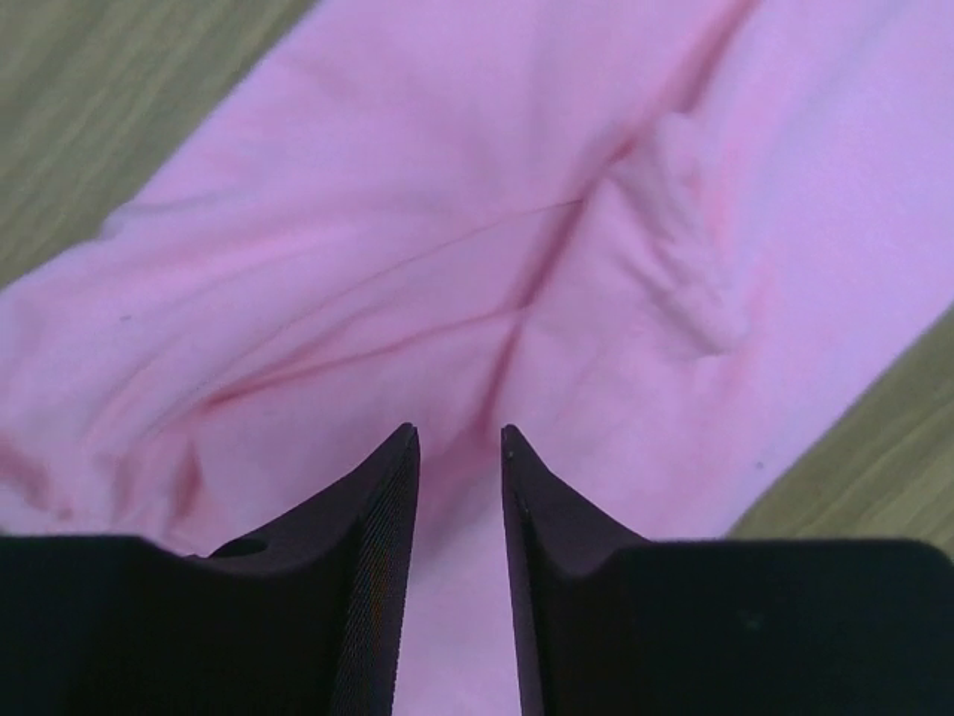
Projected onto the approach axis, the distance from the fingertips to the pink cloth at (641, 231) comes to 5.8 cm.
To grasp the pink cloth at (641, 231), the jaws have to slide right.
